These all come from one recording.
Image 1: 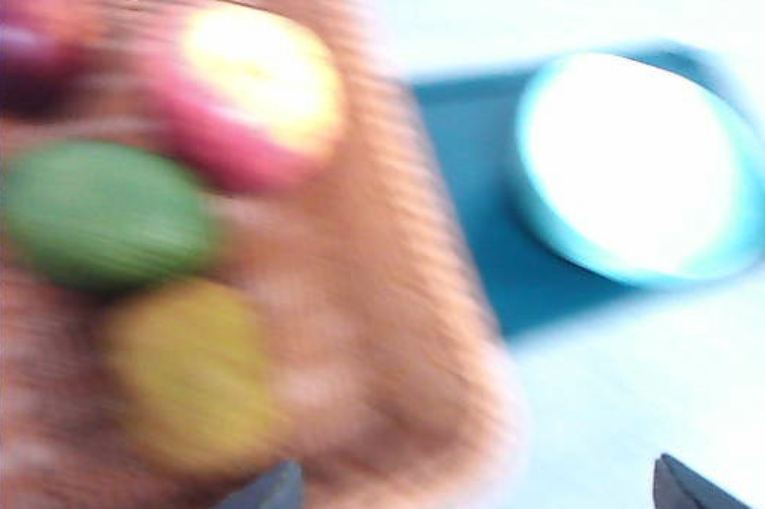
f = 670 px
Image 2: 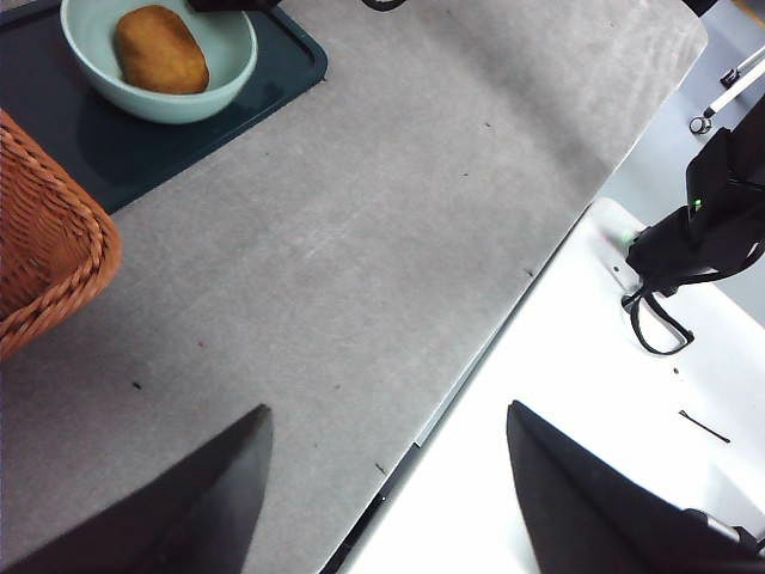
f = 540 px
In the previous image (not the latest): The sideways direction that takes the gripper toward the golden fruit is left.
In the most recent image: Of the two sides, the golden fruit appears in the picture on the left.
